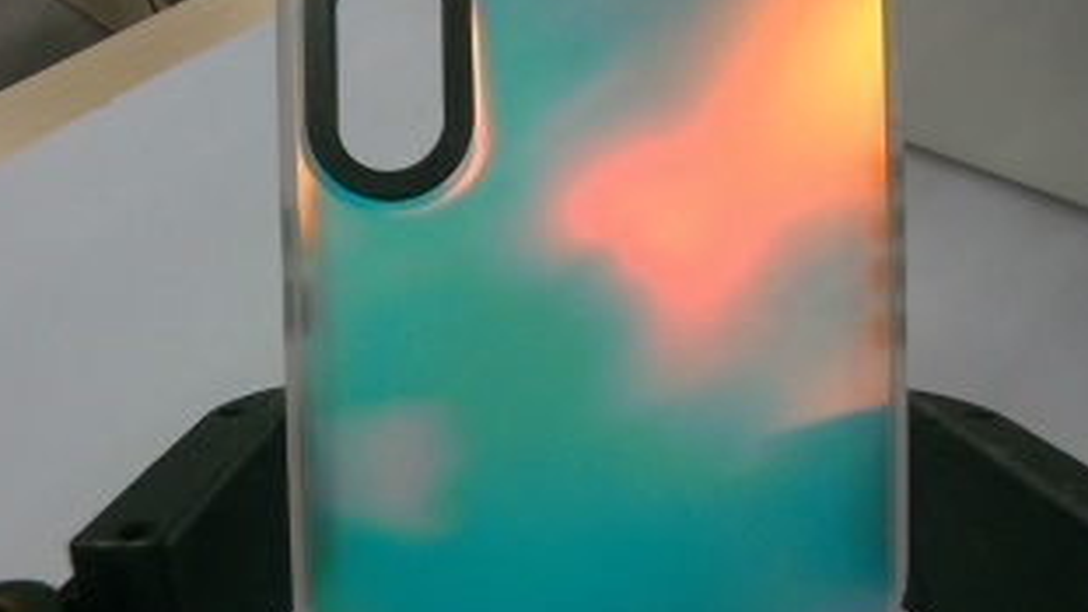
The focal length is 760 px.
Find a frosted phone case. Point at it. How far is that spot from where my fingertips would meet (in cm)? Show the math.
Where the fingertips would meet: at (596, 428), depth ≈ 11.4 cm
Frosted phone case: at (589, 299), depth ≈ 7.5 cm
Ahead = object depth − fingertip depth = 7.5 − 11.4 = -3.9 cm
Right of the fingertips ≈ -0.4 cm
Down from the fingertips ≈ -1.5 cm
Distance = √(ahead² + right² + down²) = √((-3.9)² + (-0.4)² + (-1.5)²) = 4.2 cm
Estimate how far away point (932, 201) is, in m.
0.283
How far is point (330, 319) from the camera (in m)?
0.074
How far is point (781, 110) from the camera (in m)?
0.075
